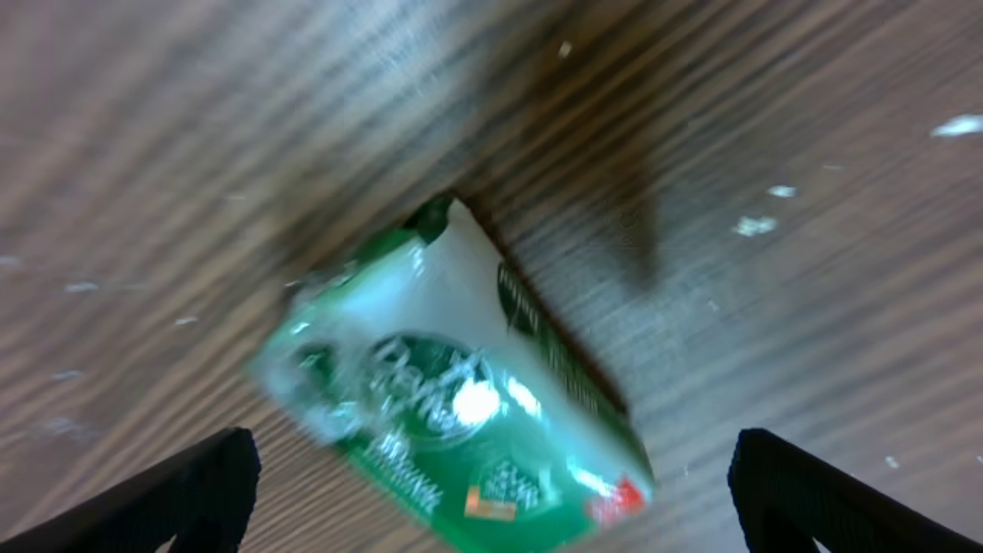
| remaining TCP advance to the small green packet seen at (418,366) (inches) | 0.4 |
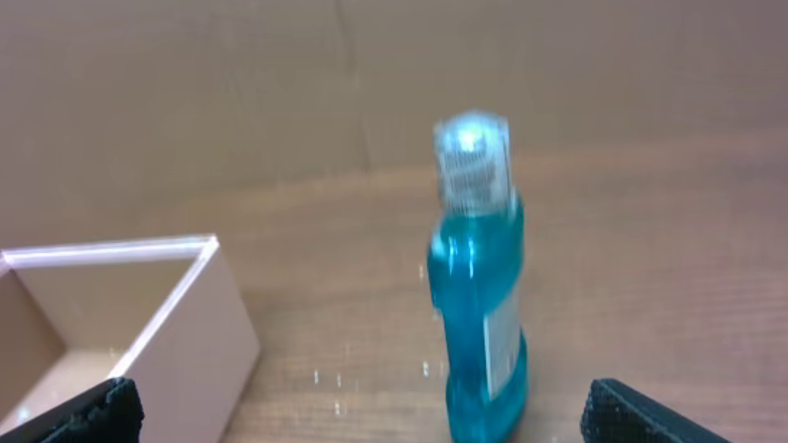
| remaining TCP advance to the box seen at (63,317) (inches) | 9.5 |
